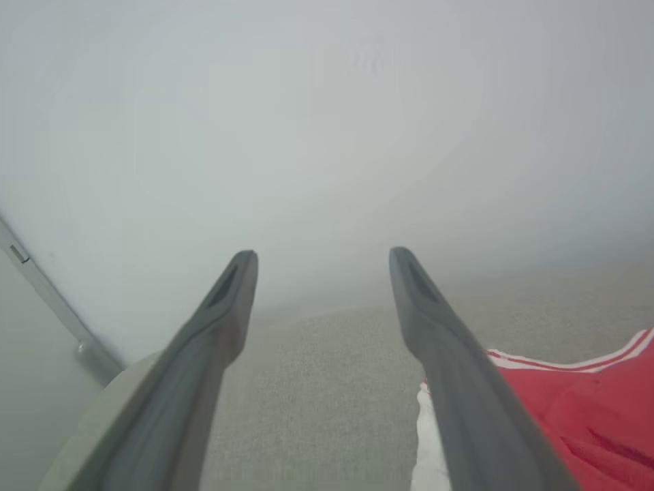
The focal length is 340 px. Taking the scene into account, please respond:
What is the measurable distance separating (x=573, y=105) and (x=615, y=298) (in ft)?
0.879

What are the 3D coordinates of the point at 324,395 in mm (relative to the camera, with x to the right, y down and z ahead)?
(-2, 140, 315)

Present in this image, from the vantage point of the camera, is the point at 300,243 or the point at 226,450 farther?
the point at 300,243

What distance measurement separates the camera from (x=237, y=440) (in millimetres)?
300

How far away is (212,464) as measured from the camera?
0.939ft

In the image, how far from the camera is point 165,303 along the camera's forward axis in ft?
2.147

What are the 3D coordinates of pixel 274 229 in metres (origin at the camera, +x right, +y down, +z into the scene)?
(-0.085, -0.027, 0.551)

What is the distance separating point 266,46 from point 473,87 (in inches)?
10.81

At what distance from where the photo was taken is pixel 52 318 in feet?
1.932

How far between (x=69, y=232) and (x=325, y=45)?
0.534m

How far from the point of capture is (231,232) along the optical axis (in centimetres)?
56.0

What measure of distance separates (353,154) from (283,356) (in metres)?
0.289

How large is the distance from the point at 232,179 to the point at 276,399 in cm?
32.6

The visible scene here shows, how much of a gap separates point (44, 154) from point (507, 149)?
2.300 ft

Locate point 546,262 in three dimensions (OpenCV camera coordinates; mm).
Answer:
(367, 28, 539)

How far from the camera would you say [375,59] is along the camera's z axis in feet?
1.366

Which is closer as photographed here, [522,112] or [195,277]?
[522,112]

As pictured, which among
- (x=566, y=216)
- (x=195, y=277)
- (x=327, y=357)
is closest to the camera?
(x=327, y=357)

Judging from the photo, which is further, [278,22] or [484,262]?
[484,262]

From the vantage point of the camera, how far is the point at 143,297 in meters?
0.650

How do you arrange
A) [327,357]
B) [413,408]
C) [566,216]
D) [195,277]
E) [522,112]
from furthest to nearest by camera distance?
[195,277] → [566,216] → [522,112] → [327,357] → [413,408]

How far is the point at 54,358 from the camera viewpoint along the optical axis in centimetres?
58.1

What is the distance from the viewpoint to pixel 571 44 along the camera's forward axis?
1.272 ft
